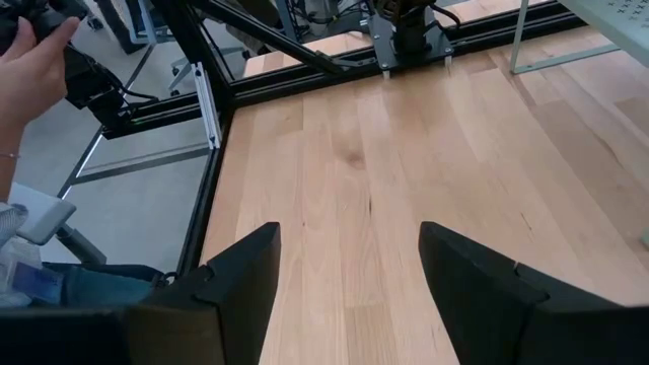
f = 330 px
> Is it more than 21 cm from the camera to pixel 609,241?
Options: Yes | No
Yes
> Which one's nearer, pixel 125,193 or pixel 256,61?
Options: pixel 256,61 | pixel 125,193
pixel 256,61
> What distance is there between pixel 353,264 and pixel 609,241?
Options: 25.7 cm | 15.7 cm
25.7 cm
> Which one's further back, pixel 238,22 or pixel 186,101?
Options: pixel 238,22 | pixel 186,101
pixel 186,101
> Compare the depth of pixel 353,264 and pixel 343,160; which is closer to the camera?
Options: pixel 353,264 | pixel 343,160
pixel 353,264
> How far is pixel 186,101 away from pixel 256,61?
Options: 29.3 cm | 18.4 cm
18.4 cm
